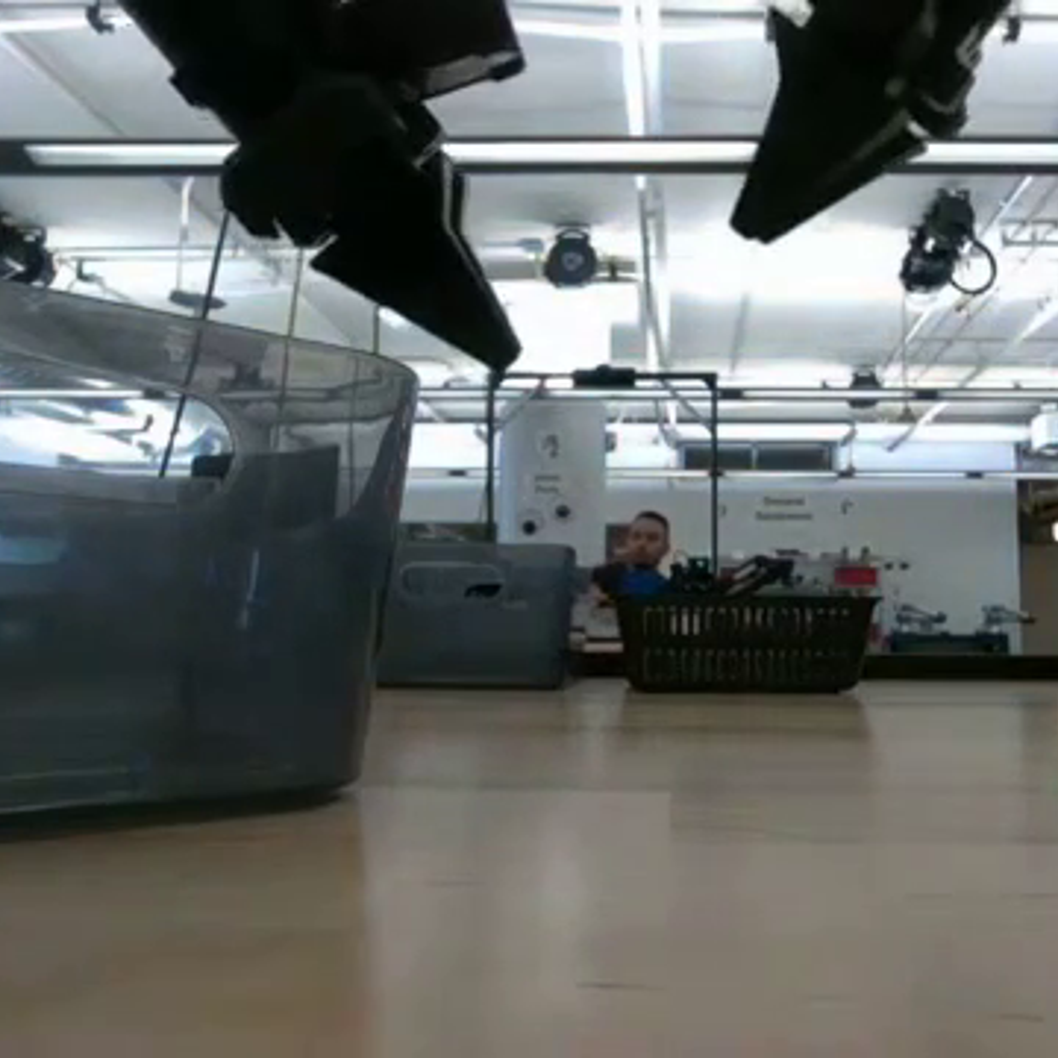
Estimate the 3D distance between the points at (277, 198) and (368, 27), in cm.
9.3
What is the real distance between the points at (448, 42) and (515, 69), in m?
0.048
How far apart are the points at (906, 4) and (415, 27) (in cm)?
16.8
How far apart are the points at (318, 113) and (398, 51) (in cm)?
7.5
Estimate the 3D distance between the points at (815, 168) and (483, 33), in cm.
12.7
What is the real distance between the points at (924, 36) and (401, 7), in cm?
17.7
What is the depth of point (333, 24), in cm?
32.8
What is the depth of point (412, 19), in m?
0.332
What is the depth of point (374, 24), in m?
0.331
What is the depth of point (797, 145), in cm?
35.6
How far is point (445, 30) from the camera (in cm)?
33.4
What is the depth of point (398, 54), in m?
0.334
